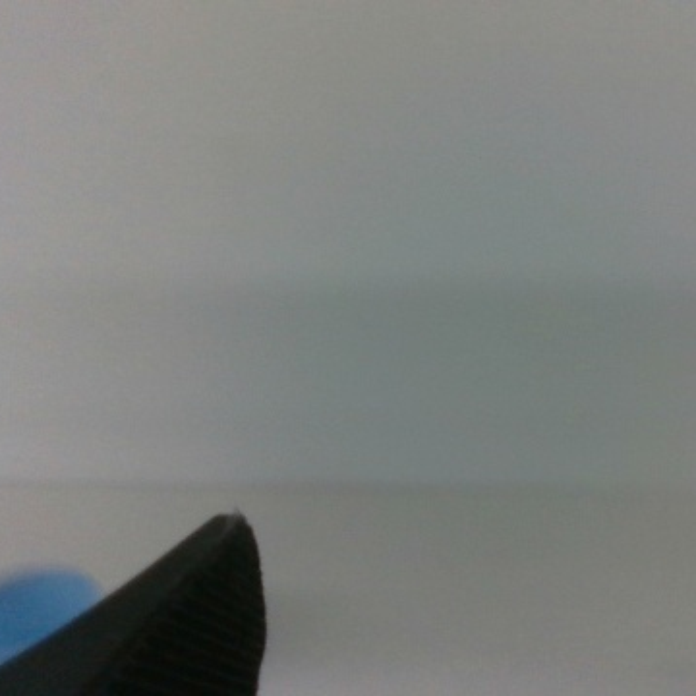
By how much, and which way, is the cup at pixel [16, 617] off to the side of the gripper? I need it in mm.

250 mm left, approximately.

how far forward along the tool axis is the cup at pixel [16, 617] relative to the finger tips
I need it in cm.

28.2 cm forward.

